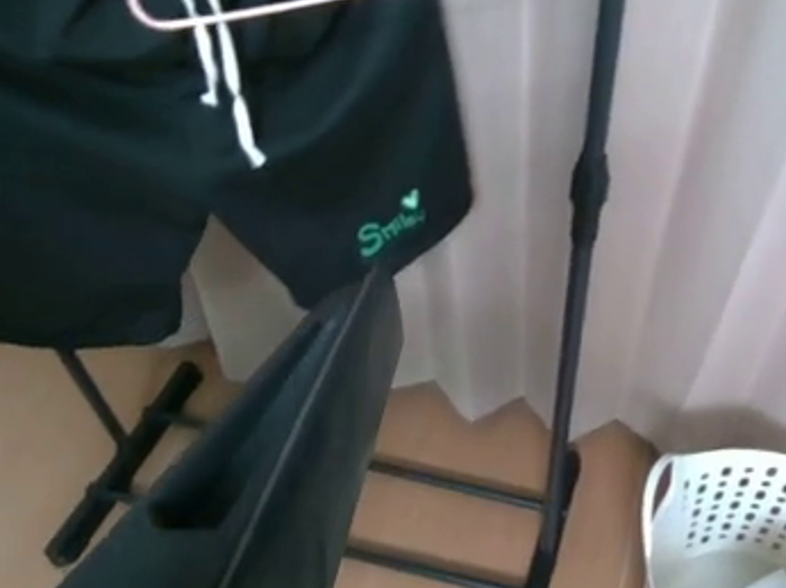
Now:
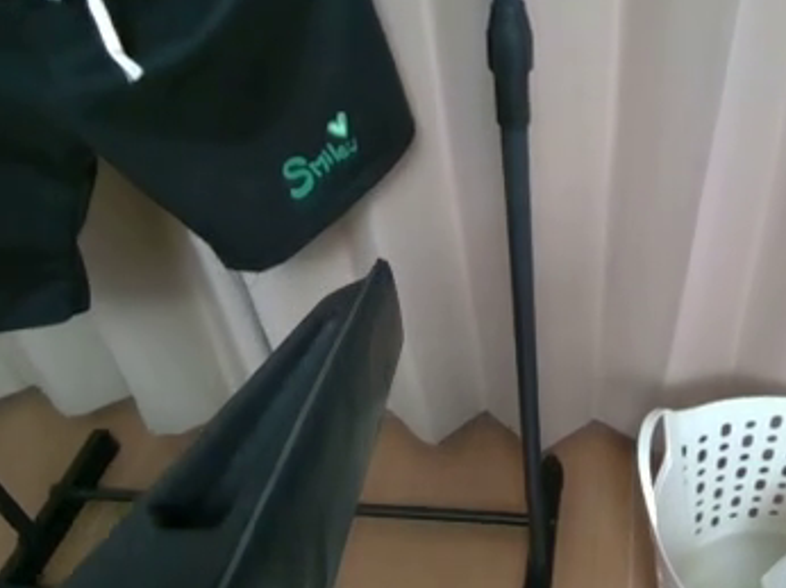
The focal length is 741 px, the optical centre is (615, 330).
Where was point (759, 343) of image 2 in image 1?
[771, 388]
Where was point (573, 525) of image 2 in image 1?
[581, 516]
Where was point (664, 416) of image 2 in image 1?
[673, 460]
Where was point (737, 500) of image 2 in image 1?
[727, 525]
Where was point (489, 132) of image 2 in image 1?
[562, 187]
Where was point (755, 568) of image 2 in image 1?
[733, 584]
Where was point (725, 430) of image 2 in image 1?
[726, 471]
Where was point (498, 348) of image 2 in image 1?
[540, 352]
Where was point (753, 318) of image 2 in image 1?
[770, 369]
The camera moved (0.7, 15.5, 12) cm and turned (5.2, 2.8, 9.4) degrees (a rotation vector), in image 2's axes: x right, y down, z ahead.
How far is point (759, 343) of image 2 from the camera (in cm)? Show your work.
In image 1: (771, 388)
Lens distortion: small
Corrected for the turn = (771, 388) rotated by (-5.2, -2.8, -9.4) degrees = (748, 432)
Parallax in y = 432 - 343 = 89 px
Pixels from centre = 432 - 330 = 102 px
Depth = (focal length · move down - pixels from centre · move ahead) / parallax = (741 · 15.5 - 102 · 12) / 89 = (11485.5 - 1224) / 89 = 10261.5 / 89 = 115.3 cm
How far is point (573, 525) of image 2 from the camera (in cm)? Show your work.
In image 1: (581, 516)
Lens distortion: small
Corrected for the turn = (581, 516) rotated by (-5.2, -2.8, -9.4) degrees = (581, 596)
Parallax in y = 596 - 525 = 71 px
Pixels from centre = 596 - 330 = 266 px
Depth = (focal length · move down - pixels from centre · move ahead) / parallax = (741 · 15.5 - 266 · 12) / 71 = (11485.5 - 3192) / 71 = 8293.5 / 71 = 116.8 cm
